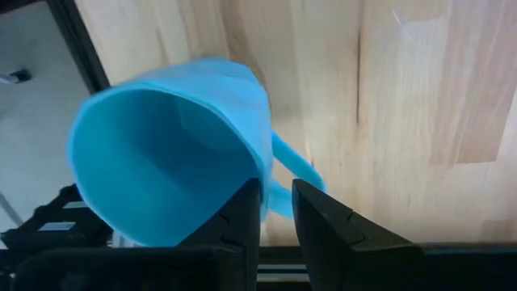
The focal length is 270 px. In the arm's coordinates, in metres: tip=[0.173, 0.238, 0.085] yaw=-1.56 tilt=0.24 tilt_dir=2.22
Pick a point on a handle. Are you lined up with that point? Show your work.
Handle: pixel (293, 162)
Spot straight below the gripper: (297, 108)
Error right in the image ~ 0.002 m
Error up in the image ~ -0.019 m
Image right, in the arm's axes = (cos(yaw), sin(yaw)) = (cos(-1.56), sin(-1.56)) = (0.011, -1.000)
Image up, in the arm's axes = (-sin(yaw), cos(yaw)) = (1.000, 0.011)
Move = error right * image right + error up * image up = 0.002 * (0.011, -1.000) + (-0.019) * (1.000, 0.011) = (-0.019, -0.002) m
Goal = tip + move = (0.173, 0.238) + (-0.019, -0.002) = (0.154, 0.236) m
Length of the move = sqrt((-0.019)**2 + (-0.002)**2) = 0.019 m
Lined up (within 0.02 m)? 0.019 < 0.02, so yes
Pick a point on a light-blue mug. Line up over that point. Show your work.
Light-blue mug: pixel (174, 153)
Spot straight below the gripper: (297, 108)
Error right in the image ~ -0.073 m
Error up in the image ~ -0.017 m
Image right, in the arm's axes = (cos(yaw), sin(yaw)) = (cos(-1.56), sin(-1.56)) = (0.011, -1.000)
Image up, in the arm's axes = (-sin(yaw), cos(yaw)) = (1.000, 0.011)
Move = error right * image right + error up * image up = -0.073 * (0.011, -1.000) + (-0.017) * (1.000, 0.011) = (-0.018, 0.073) m
Goal = tip + move = (0.173, 0.238) + (-0.018, 0.073) = (0.155, 0.311) m
Length of the move = sqrt((-0.018)**2 + 0.073**2) = 0.075 m
Already lined up (within 0.02 m)? 0.075 >= 0.02, so no
